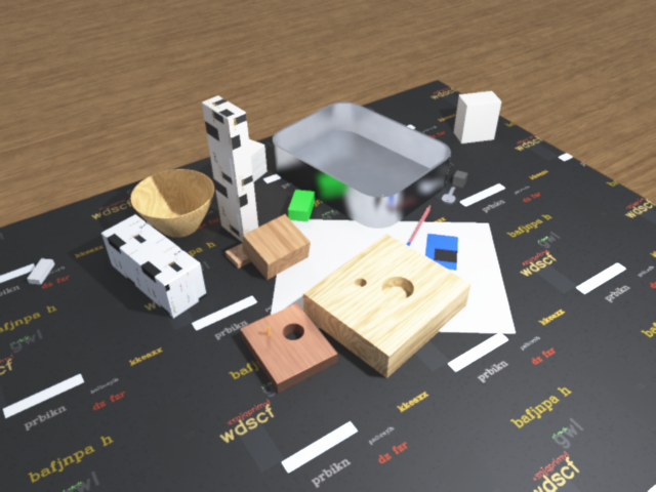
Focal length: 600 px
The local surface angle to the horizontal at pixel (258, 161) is 90 degrees.
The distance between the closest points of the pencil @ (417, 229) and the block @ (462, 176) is 0.08 metres.
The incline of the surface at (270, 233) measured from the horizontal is 11 degrees.
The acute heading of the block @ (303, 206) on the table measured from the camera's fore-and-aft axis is 10 degrees.
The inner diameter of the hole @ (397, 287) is 0.05 metres.
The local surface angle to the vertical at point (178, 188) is 27 degrees.
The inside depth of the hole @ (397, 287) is 0.02 metres.
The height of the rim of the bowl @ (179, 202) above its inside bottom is 0.07 metres.
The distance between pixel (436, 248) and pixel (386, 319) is 0.23 metres.
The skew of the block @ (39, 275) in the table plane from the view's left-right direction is 83 degrees.
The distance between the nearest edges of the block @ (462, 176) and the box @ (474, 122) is 0.13 metres.
